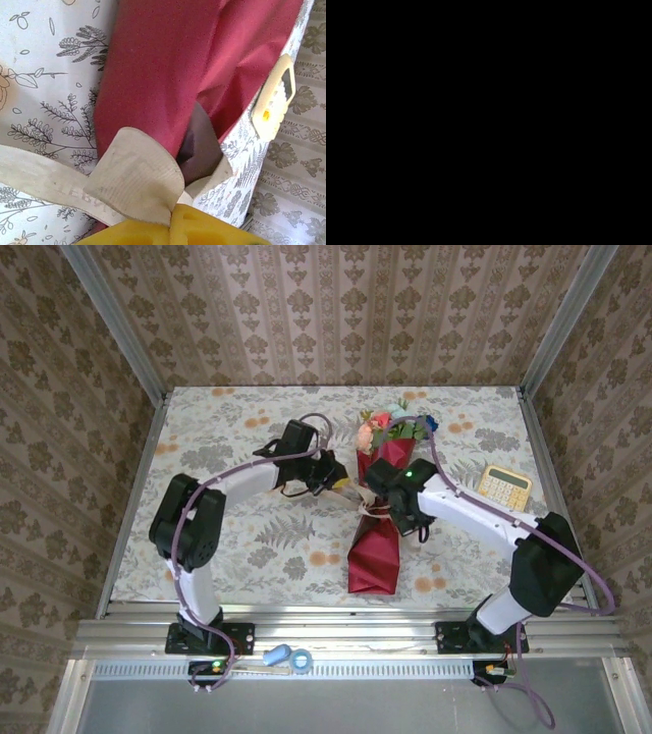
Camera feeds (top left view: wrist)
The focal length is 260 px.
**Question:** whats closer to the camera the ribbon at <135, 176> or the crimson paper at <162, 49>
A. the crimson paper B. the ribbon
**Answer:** B.

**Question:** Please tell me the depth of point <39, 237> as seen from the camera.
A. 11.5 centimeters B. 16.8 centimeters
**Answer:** B.

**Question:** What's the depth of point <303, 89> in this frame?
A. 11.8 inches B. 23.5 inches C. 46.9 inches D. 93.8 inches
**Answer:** B.

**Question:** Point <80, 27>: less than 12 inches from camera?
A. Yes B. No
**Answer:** A.

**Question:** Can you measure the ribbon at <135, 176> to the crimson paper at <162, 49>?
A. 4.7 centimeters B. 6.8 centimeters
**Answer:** B.

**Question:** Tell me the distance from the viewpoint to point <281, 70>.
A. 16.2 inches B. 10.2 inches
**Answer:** A.

